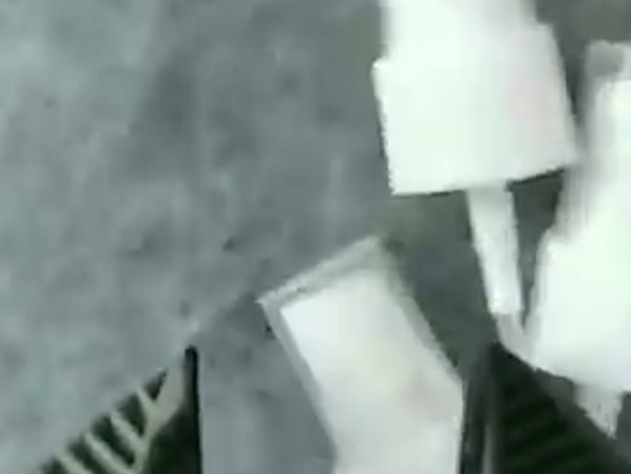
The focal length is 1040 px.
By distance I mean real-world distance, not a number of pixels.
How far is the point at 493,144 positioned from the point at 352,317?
0.027 m

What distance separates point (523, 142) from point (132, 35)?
2.04 inches

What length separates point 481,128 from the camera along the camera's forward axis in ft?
0.386

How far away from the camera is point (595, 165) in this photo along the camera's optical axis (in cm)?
12.6

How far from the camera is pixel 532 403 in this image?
0.120 metres

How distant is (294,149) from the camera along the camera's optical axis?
0.137 meters

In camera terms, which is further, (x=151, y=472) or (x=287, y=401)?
(x=287, y=401)

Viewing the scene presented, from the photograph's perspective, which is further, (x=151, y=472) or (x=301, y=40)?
(x=301, y=40)

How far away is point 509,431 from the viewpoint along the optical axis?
0.114 m

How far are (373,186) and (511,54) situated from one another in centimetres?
2.8

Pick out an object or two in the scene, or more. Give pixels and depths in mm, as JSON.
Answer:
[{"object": "spray tops", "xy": [627, 232], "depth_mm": 123}]

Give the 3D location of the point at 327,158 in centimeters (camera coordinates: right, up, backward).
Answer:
(0.2, 1.0, -13.7)

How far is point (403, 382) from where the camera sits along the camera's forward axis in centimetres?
12.4

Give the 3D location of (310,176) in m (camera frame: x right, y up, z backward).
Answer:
(-0.001, 0.008, -0.138)

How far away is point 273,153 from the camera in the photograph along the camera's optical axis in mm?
137

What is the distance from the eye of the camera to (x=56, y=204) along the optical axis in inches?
5.34

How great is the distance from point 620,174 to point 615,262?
0.010m
